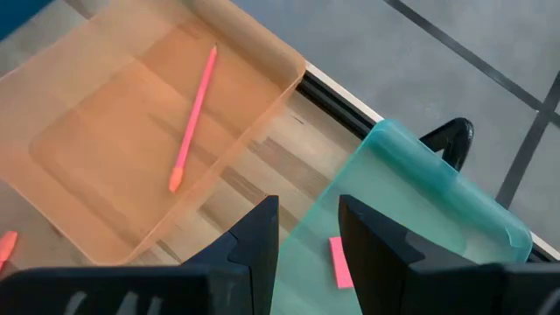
Say how far the tool tip is from the pink pencil at (176, 179). Roughly is fine. Answer in a sentence. The distance separating the pink pencil at (176, 179) from the fingertips is 23 centimeters.
Please estimate how far the orange bin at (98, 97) lies ahead of the gripper tips along its pointing axis. Roughly is fine. Answer in a sentence. The forward offset of the orange bin from the gripper's fingertips along the gripper's axis is 22 centimeters.
Along the approach vector, what's the offset from the TCP to the small pink eraser? Roughly is fine. Answer in a sentence. Counting only the direction the gripper points, the small pink eraser is ahead of the jaw tips by 13 centimeters.
From what the wrist cam shows, up or down to be dead-on the small pink eraser? Answer in a sentence. Seen from the hand camera, aiming at the small pink eraser calls for a shift down.
Lateral offset, tool tip to the orange bin? Roughly is fine. Answer in a sentence. Measured left/right from the fingertips, the orange bin sits 22 centimeters to the left.
As viewed from the wrist camera, by how much is the orange bin above or below the gripper's line? Roughly is fine. Answer in a sentence. Measured in the wrist cam image, the orange bin's vertical distance from the end effector's aim line is 1 centimeter up.
For alignment with the small pink eraser, what lateral step should the arm take? Roughly is fine. Answer in a sentence. Seen from the wrist camera, the small pink eraser is offset from the fingertips by 5 centimeters to the right.
